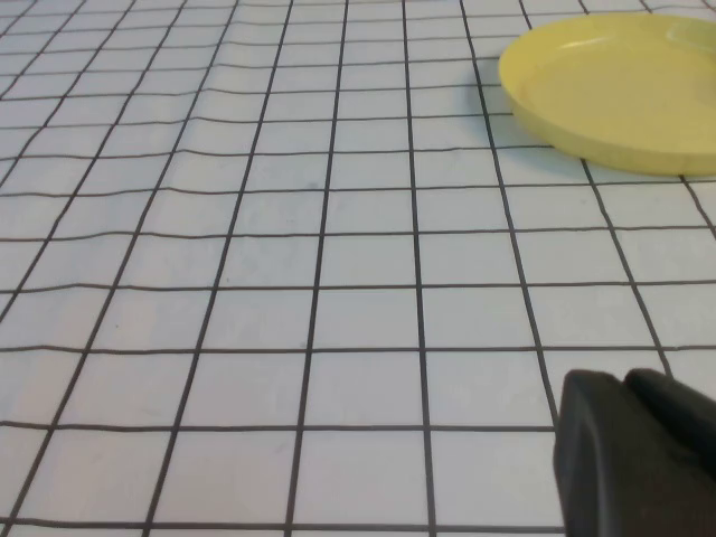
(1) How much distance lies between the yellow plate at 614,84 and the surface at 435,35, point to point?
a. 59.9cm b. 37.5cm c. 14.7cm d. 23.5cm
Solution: c.
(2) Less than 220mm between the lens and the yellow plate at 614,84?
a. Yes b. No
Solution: b.
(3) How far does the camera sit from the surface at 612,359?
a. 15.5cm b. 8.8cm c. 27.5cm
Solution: c.
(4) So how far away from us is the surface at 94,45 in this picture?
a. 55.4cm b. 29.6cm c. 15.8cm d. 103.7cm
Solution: a.
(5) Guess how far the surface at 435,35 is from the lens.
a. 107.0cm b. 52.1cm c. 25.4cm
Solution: b.
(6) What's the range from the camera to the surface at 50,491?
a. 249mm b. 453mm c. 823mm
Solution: a.
